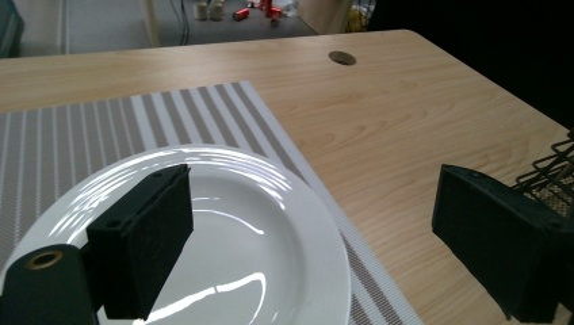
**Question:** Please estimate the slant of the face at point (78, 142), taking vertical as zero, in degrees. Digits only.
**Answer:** 90

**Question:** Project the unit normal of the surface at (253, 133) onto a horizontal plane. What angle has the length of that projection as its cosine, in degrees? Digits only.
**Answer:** 90

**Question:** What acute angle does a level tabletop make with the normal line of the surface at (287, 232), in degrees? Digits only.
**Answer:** 39

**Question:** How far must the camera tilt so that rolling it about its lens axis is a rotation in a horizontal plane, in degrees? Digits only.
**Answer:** 44

